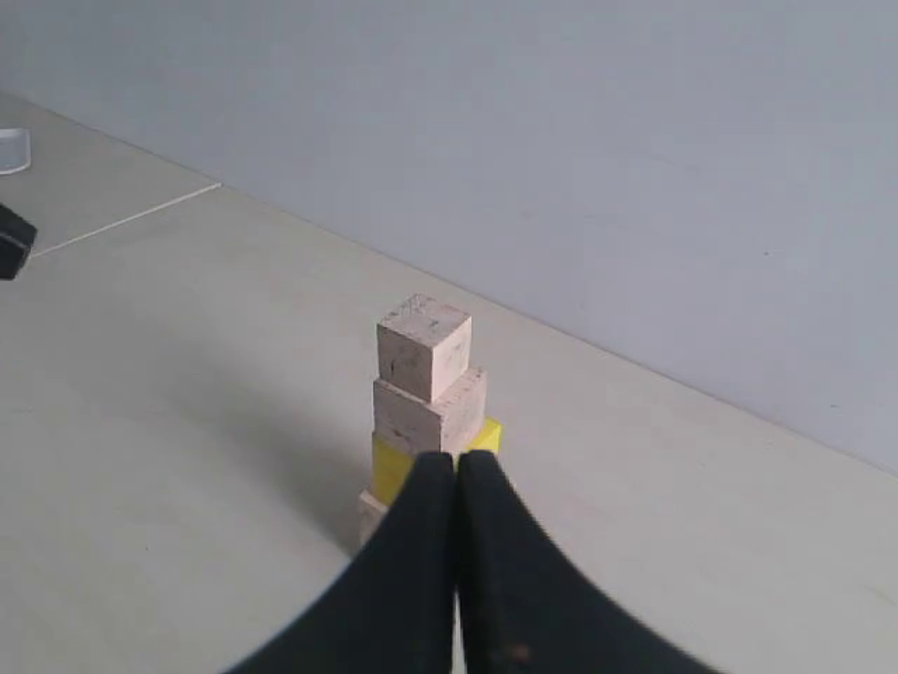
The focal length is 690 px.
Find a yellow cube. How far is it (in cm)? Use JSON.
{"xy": [390, 464], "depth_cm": 44.4}
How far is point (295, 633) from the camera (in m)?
0.067
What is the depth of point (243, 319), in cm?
77.8
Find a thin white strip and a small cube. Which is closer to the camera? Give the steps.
Thin white strip: at (216, 186), depth ~ 105.8 cm
Small cube: at (425, 336), depth ~ 39.7 cm
Compare the depths: 39.7 < 105.8
Closer to the camera: small cube
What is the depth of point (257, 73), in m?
0.905
